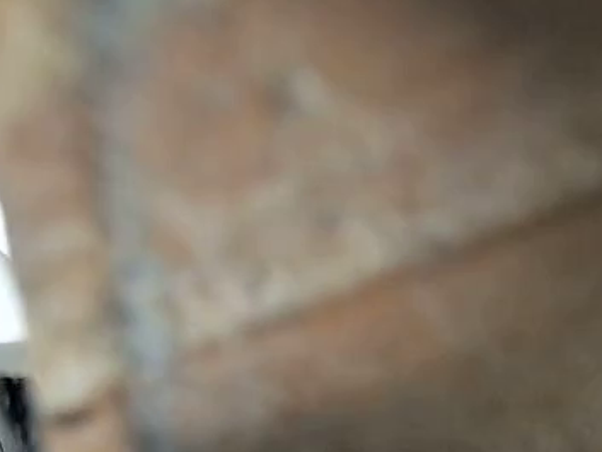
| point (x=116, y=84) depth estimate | 0.055 meters |
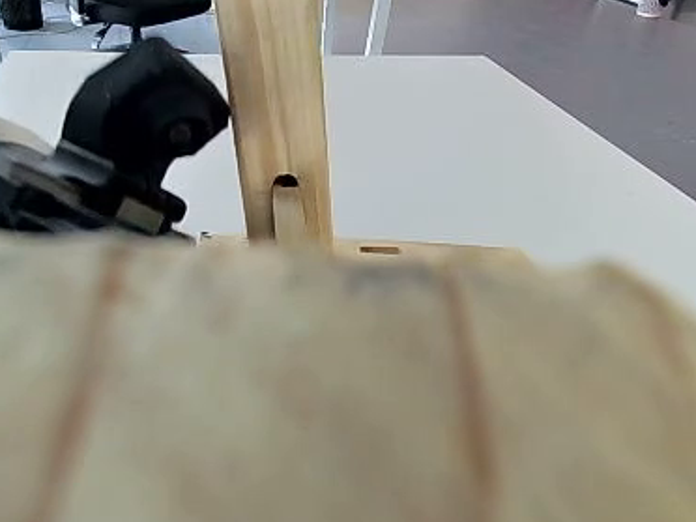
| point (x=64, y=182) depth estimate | 0.175 meters |
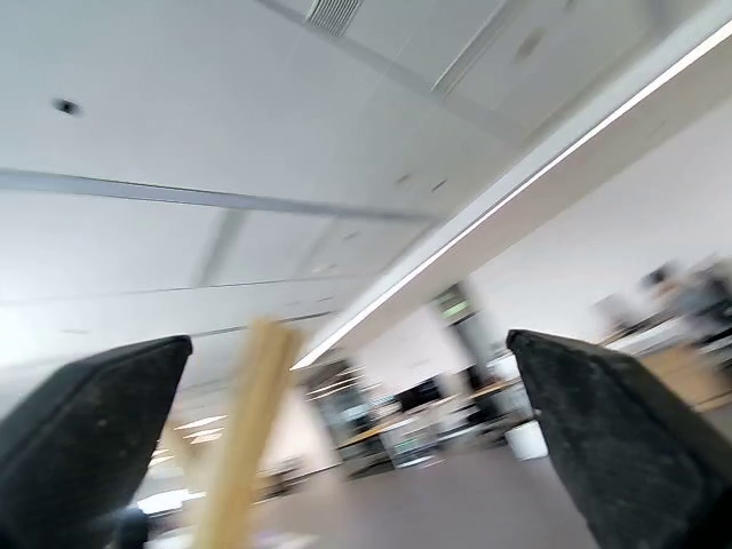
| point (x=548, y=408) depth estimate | 0.079 meters |
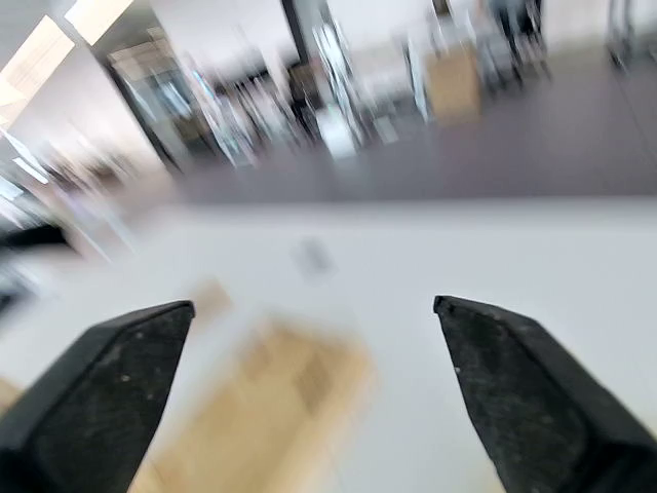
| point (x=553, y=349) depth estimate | 0.062 meters |
